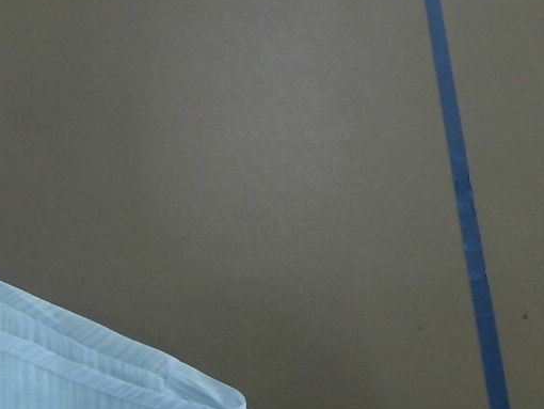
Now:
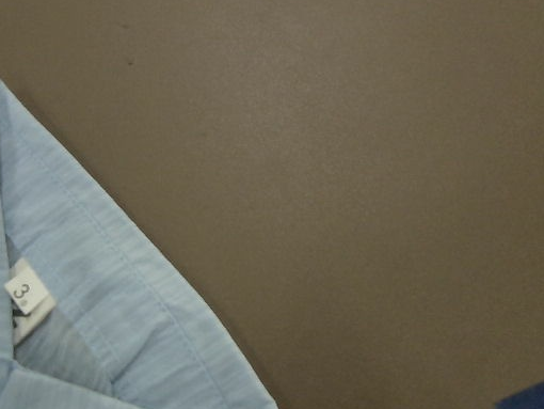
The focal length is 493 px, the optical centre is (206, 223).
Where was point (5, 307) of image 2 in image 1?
out of view
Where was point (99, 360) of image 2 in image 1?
out of view
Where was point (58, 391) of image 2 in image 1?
out of view
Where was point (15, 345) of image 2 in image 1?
out of view
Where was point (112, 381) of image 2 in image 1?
out of view
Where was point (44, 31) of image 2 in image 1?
out of view
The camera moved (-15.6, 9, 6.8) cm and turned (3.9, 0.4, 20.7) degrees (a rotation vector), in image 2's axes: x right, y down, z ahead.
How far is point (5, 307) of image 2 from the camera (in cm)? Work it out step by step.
In image 1: out of view, so can't triangulate
Depth by eye ≈ 18.5 cm
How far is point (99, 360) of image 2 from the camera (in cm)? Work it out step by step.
In image 1: out of view, so can't triangulate
Depth by eye ≈ 17.3 cm
